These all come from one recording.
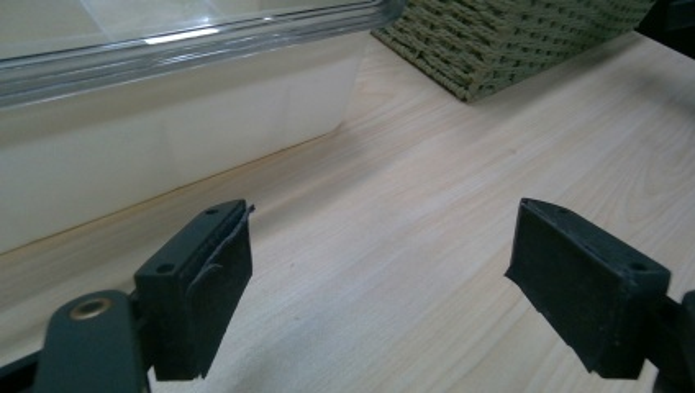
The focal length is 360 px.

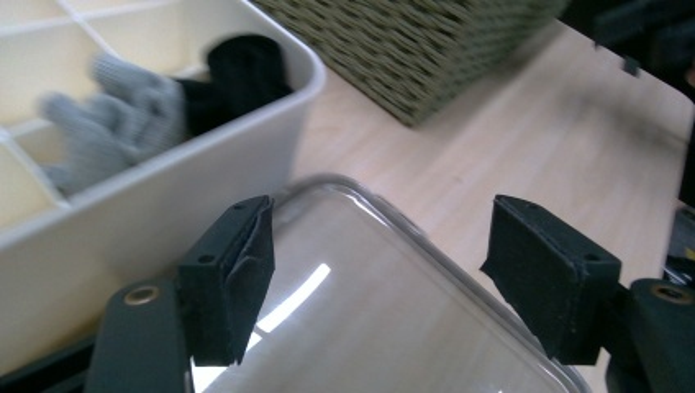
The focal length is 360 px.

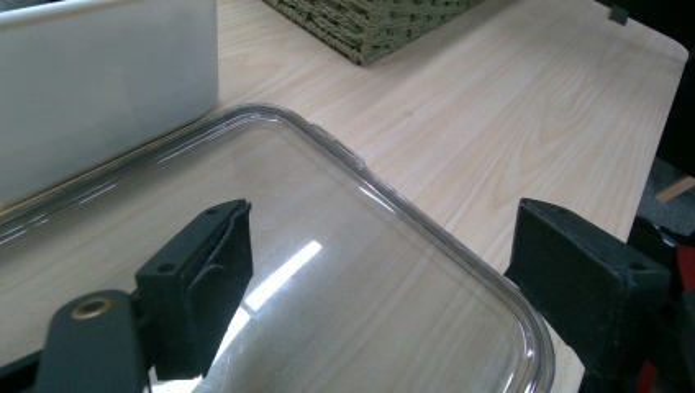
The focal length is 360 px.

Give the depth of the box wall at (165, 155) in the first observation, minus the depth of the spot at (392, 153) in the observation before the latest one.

-10.5 cm.

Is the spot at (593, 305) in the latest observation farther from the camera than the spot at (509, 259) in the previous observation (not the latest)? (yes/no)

No.

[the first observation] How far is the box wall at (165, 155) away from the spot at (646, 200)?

Approximately 29.4 cm.

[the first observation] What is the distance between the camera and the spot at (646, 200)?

Approximately 23.9 cm.

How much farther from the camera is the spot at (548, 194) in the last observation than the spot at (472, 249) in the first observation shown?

3.5 cm.

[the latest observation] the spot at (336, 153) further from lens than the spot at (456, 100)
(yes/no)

No.

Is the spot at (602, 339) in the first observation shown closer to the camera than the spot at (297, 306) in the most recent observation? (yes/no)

Yes.

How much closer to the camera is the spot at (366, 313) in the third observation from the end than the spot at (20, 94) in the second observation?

3.5 cm.

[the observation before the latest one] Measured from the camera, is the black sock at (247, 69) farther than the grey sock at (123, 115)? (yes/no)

Yes.

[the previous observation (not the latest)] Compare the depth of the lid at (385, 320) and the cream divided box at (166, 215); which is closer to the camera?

The cream divided box.

